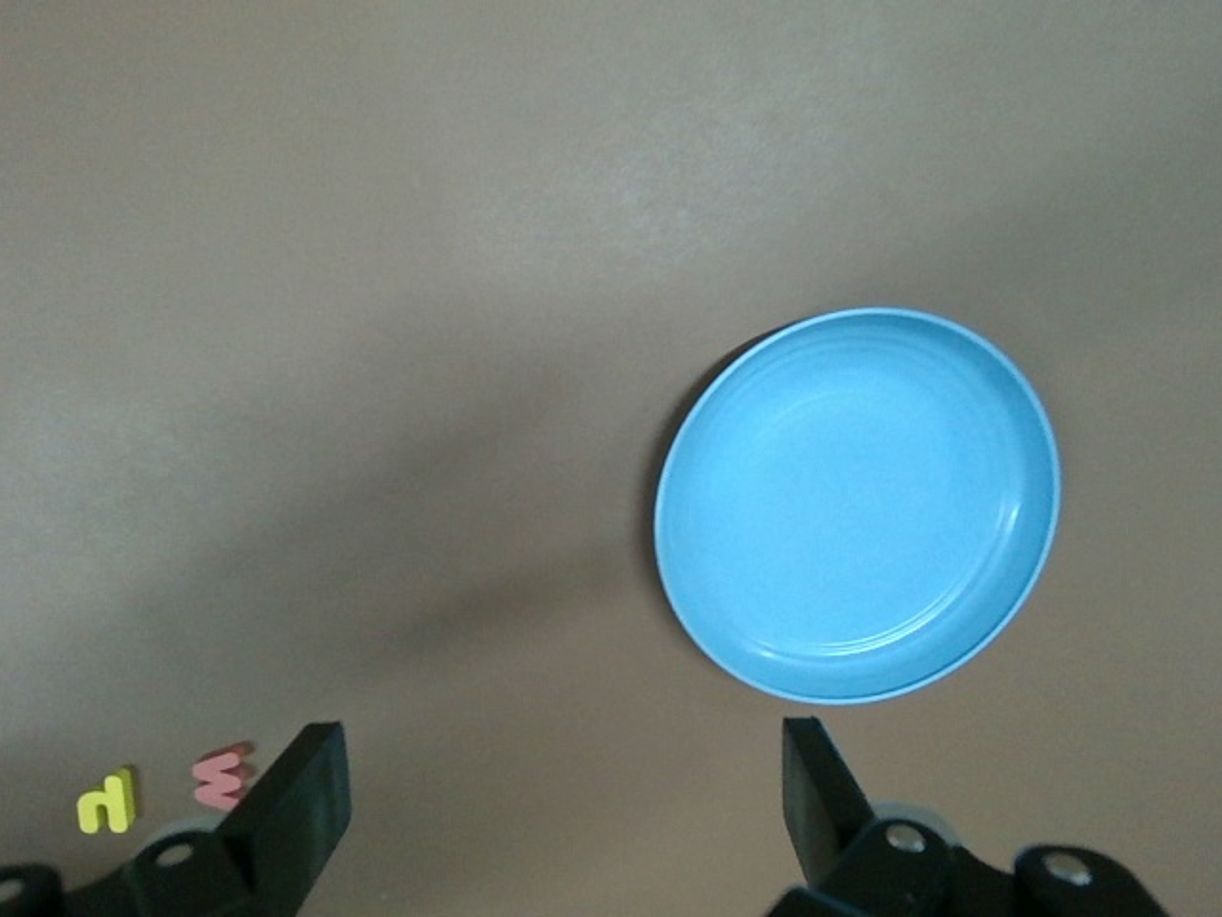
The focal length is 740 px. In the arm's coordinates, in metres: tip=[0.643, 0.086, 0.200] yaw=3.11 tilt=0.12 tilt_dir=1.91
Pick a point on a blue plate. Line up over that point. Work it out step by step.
Blue plate: at (860, 491)
Spot straight below the gripper: (570, 490)
Error right in the picture ≈ 0.144 m
Error up in the picture ≈ -0.004 m
Picture right, in the arm's axes = (cos(yaw), sin(yaw)) = (cos(3.11), sin(3.11)) = (-1.000, 0.032)
Picture up, in the arm's axes = (-sin(yaw), cos(yaw)) = (-0.032, -1.000)
Move = error right · picture right + error up · picture up = 0.144 · (-1.000, 0.032) + (-0.004) · (-0.032, -1.000) = (-0.144, 0.009) m
New position = tip + move = (0.643, 0.086) + (-0.144, 0.009) = (0.499, 0.095) m
Length of the move = √((-0.144)² + 0.009²) = 0.144 m
Lined up already (within 0.02 m)? 0.144 ≥ 0.02, so no
